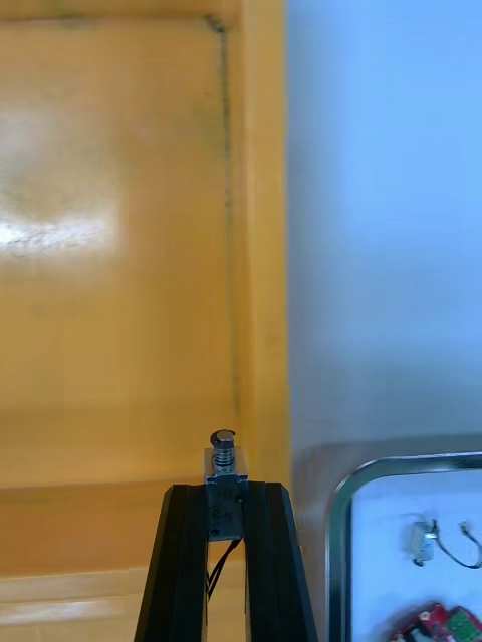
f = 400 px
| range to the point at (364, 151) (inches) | 8.8 |
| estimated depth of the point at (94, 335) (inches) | 9.2 |
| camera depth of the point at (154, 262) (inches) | 9.0 |
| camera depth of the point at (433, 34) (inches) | 8.3 |
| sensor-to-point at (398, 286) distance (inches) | 9.4 |
